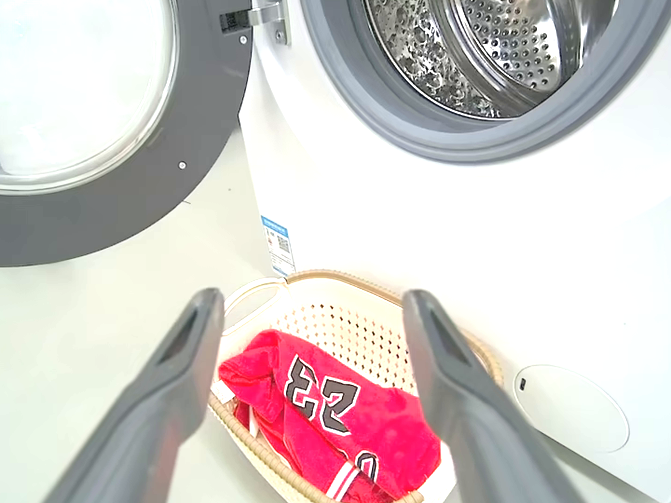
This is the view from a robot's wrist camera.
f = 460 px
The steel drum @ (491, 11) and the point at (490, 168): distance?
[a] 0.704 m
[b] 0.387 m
[b]
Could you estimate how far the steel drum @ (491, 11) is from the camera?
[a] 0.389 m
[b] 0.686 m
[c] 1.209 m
[b]
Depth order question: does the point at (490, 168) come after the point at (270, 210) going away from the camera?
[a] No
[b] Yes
[a]
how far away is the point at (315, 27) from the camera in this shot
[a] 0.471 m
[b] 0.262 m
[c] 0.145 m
[a]
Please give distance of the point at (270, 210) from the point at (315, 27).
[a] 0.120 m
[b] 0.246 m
[b]
